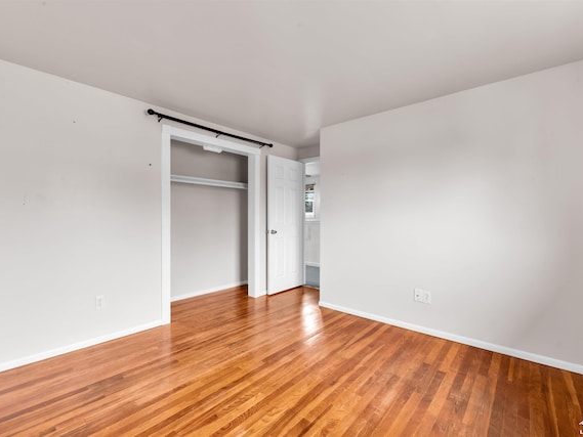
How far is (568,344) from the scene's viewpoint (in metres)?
2.21

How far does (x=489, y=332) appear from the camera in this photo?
255cm

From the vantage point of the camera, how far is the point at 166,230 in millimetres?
3155

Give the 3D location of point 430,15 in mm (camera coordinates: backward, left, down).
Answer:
(-1688, -843, -1227)

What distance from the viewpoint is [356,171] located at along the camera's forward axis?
3463mm

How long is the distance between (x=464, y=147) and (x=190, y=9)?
254 cm

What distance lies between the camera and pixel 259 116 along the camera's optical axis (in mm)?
3344

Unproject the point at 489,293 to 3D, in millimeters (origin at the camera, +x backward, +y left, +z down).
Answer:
(-2553, -1809, 683)

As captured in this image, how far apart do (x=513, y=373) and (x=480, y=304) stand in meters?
0.59

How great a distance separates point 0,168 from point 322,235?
3.19 m

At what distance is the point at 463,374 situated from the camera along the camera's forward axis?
216cm

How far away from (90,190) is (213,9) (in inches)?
78.6

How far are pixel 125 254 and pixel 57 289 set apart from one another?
59 centimetres

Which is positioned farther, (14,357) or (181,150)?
(181,150)

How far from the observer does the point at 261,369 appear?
2.21 m

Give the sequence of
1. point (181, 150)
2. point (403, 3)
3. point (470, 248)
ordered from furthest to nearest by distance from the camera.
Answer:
point (181, 150) > point (470, 248) > point (403, 3)

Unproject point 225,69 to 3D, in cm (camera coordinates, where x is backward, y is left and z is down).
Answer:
(-229, 54, -123)

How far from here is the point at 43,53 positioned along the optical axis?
211 centimetres

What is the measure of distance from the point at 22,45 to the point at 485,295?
4.24 metres

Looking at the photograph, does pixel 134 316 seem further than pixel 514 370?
Yes

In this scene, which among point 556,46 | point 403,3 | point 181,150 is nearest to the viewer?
point 403,3

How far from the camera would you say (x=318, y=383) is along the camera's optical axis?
2.04 meters

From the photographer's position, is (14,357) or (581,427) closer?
(581,427)
